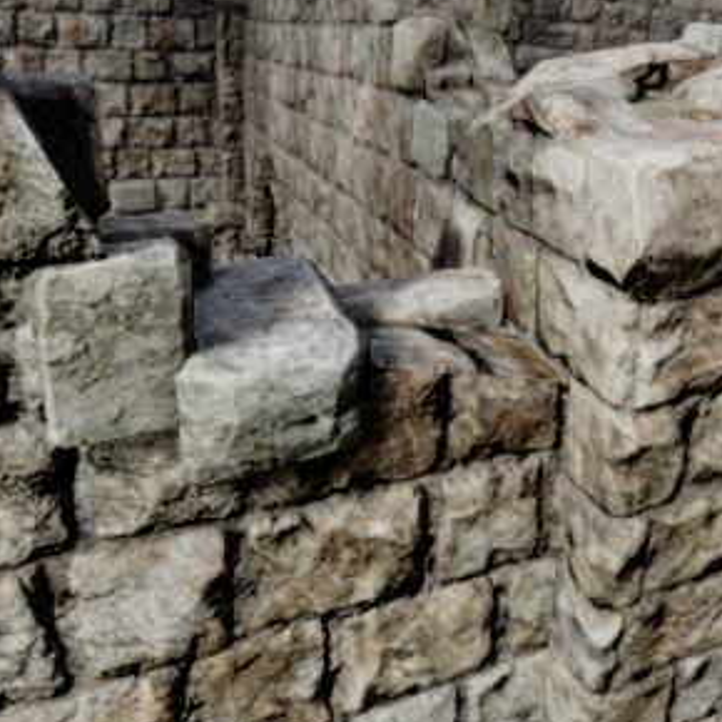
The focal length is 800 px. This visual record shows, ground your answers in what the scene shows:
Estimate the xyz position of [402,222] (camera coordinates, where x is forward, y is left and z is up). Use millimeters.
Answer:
(5111, -277, 895)

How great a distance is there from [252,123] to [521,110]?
27.2 feet

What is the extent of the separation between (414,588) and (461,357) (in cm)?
76

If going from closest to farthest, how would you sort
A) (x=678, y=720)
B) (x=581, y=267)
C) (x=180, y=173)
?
1. (x=581, y=267)
2. (x=678, y=720)
3. (x=180, y=173)

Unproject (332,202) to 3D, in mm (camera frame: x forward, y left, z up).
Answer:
(6852, 211, 1353)

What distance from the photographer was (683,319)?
83.8 inches

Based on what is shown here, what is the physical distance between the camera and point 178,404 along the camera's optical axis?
2162 millimetres

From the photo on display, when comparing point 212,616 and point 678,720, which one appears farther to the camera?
point 678,720

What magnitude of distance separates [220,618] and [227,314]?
872mm

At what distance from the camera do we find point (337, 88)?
6468mm

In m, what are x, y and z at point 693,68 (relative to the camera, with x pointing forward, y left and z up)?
(2.92, -1.32, 1.17)

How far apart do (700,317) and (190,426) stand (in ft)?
4.62

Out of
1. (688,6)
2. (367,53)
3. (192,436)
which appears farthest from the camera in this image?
(688,6)

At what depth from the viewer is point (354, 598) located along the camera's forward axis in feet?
8.50

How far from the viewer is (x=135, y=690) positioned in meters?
2.50

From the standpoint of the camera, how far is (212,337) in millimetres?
2242

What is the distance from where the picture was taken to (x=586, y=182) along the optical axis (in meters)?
2.15

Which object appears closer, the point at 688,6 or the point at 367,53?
the point at 367,53

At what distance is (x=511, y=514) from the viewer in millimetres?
2640

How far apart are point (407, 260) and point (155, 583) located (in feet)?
10.3

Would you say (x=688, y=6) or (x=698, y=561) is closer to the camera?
(x=698, y=561)

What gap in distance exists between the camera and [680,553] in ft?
8.31

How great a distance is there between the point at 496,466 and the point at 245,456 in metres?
0.80
